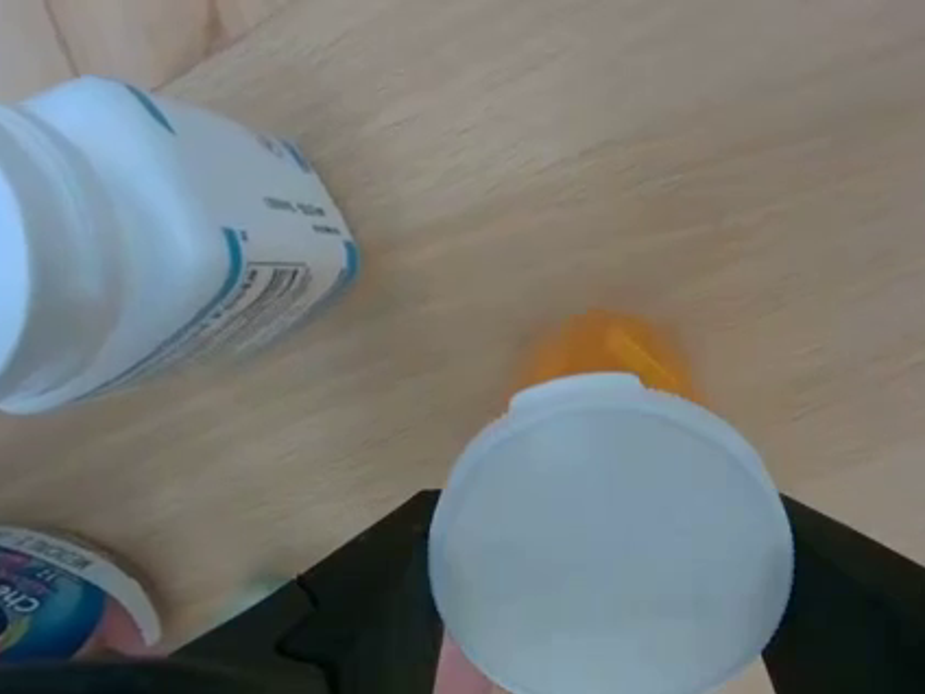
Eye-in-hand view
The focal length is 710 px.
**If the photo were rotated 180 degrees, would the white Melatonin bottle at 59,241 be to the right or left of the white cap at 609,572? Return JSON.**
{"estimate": "right"}

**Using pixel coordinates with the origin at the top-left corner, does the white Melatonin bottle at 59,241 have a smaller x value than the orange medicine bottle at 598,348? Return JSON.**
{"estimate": "yes"}

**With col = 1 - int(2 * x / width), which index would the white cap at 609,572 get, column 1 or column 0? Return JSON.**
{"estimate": "column 0"}

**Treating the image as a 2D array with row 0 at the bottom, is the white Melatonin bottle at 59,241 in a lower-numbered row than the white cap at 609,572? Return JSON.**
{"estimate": "no"}

